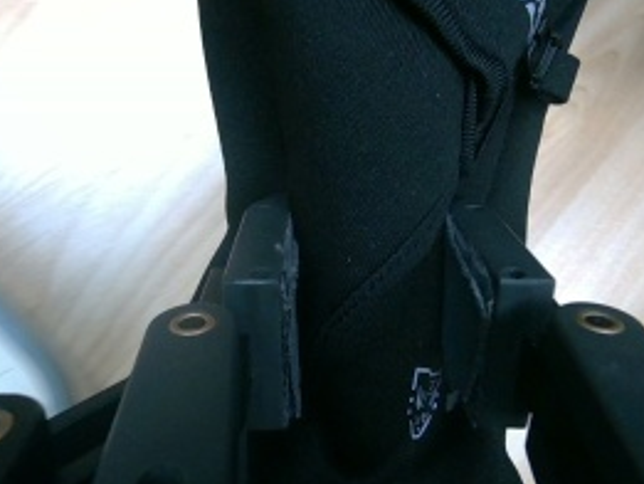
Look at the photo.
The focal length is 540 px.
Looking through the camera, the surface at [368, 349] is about 9 cm away.
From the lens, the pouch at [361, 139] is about 8 cm away.
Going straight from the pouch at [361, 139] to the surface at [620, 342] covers 4 cm.
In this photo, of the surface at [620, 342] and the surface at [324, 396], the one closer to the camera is the surface at [620, 342].
